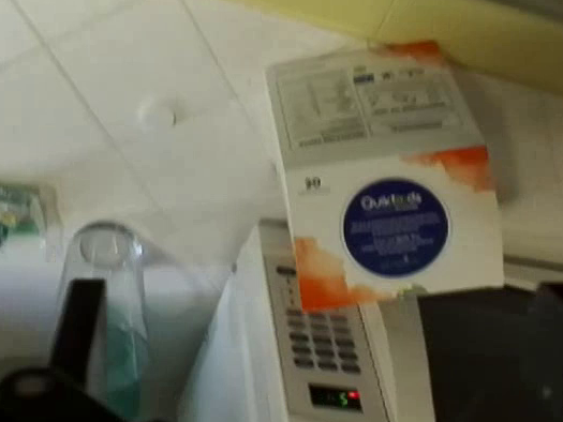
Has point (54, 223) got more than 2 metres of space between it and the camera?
No.
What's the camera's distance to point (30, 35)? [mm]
587 millimetres.
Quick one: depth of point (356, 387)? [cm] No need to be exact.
58 centimetres.
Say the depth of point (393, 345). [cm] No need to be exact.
61 centimetres.
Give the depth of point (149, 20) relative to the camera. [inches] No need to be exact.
23 inches.
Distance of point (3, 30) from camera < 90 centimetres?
Yes.
